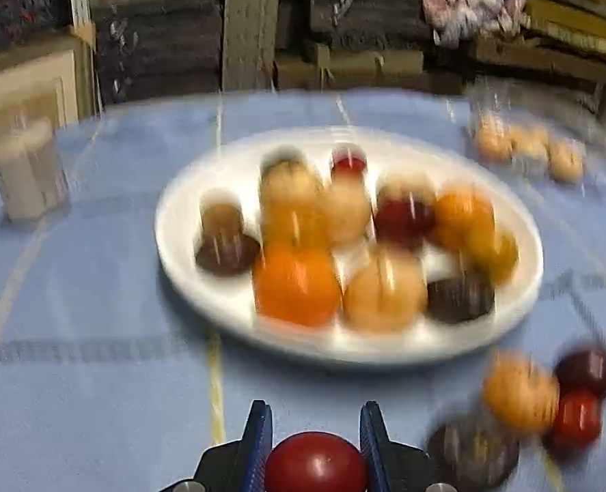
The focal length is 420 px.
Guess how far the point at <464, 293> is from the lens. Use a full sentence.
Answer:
The point at <464, 293> has a depth from the camera of 21.0 cm.
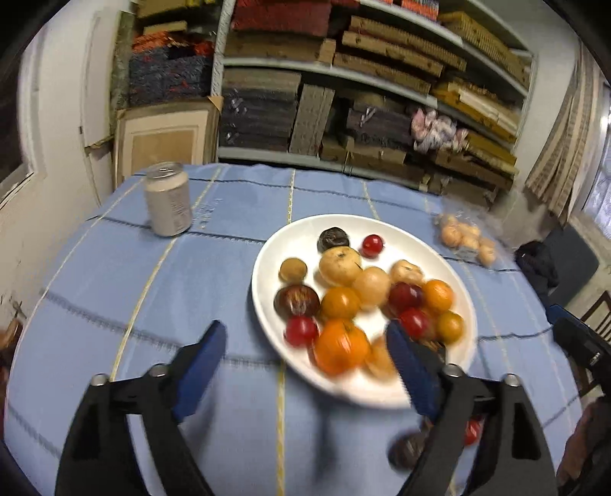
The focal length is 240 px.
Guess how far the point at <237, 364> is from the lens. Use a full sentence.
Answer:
The point at <237, 364> has a depth from the camera of 18.6 cm.
